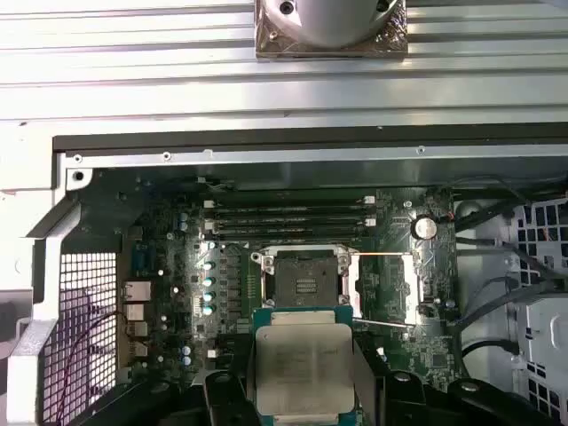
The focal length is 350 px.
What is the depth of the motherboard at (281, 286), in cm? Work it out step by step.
True size ~ 30.0 cm
Endpoints: (123, 285), (454, 288)
Size in the image = sqrt((454 - 123)**2 + (288 - 285)**2) = 331 px
Distance = focal length * true size / size in the image = 350 * 30.0 / 331 = 31.7 cm
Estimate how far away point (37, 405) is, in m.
0.187
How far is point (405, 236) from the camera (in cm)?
33.2
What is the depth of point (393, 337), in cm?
32.6
